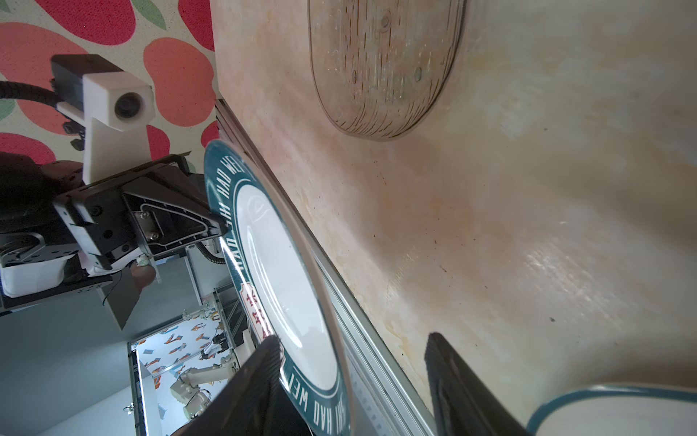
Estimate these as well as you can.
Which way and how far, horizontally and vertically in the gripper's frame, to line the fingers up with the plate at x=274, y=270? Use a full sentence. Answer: The alignment correction needed for the plate at x=274, y=270 in gripper coordinates is 53 mm to the left and 27 mm down.
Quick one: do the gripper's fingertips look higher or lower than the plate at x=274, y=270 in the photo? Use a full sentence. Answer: In the photo, the gripper's fingertips appear lower than the plate at x=274, y=270.
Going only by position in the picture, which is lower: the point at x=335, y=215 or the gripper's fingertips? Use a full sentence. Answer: The gripper's fingertips are lower in the picture.
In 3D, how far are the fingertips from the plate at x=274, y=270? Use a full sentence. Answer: Right now, the plate at x=274, y=270 is 95 mm from the gripper tips.
